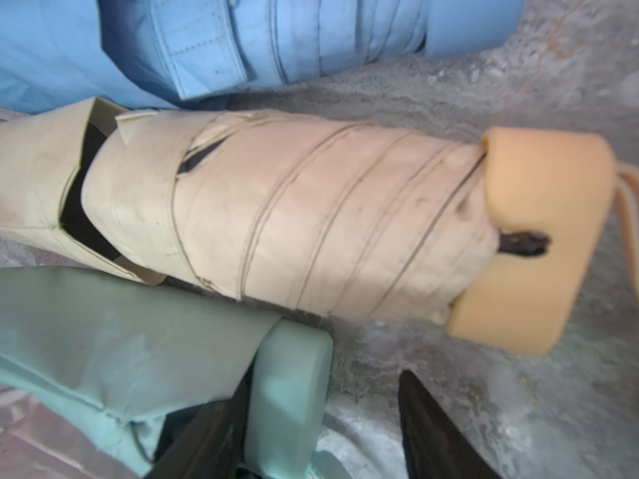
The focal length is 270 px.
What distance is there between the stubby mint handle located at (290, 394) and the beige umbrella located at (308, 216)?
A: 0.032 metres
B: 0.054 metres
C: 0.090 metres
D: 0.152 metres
B: 0.054 metres
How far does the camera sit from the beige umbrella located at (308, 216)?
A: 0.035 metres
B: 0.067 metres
B: 0.067 metres
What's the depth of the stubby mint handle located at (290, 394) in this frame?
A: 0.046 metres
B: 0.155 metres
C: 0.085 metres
C: 0.085 metres
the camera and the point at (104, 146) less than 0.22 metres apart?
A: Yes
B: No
A: Yes
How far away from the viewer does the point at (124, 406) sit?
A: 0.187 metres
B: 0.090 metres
B: 0.090 metres
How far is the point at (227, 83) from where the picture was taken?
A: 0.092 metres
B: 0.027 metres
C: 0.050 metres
A: 0.092 metres
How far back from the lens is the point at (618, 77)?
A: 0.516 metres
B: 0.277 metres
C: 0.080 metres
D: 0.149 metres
C: 0.080 metres
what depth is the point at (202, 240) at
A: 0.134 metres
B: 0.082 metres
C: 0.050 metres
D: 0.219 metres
B: 0.082 metres
